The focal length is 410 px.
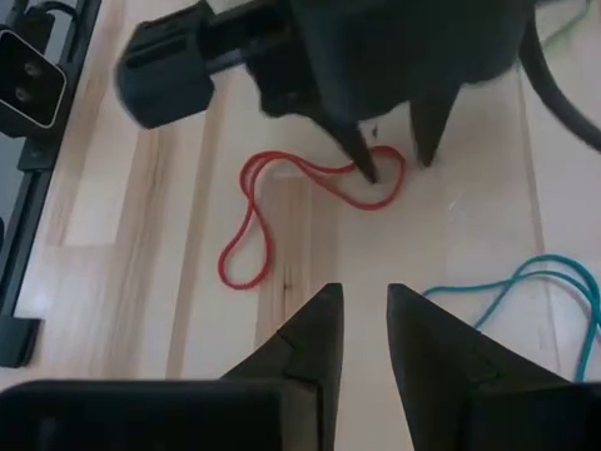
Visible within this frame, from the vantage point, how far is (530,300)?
0.558ft

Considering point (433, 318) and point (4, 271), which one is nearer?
point (433, 318)

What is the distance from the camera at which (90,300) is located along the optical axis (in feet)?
0.732

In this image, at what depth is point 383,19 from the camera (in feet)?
0.258

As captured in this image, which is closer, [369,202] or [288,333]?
[288,333]

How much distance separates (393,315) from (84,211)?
0.211 meters

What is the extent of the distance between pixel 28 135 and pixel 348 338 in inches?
8.88

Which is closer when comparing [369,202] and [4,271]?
[369,202]

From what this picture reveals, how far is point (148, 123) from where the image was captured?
0.151 m

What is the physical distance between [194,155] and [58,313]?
112 mm

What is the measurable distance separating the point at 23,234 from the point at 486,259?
0.257 metres

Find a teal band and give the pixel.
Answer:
(592,296)

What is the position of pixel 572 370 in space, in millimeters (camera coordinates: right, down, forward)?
(112, 59, 157)

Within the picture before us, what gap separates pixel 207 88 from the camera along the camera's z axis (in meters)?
0.140

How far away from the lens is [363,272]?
0.192 metres

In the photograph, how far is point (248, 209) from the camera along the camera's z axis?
218 mm

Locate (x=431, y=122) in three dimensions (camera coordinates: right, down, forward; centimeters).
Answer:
(5.9, -4.6, 17.9)

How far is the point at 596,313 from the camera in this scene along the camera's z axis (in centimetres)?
16.1
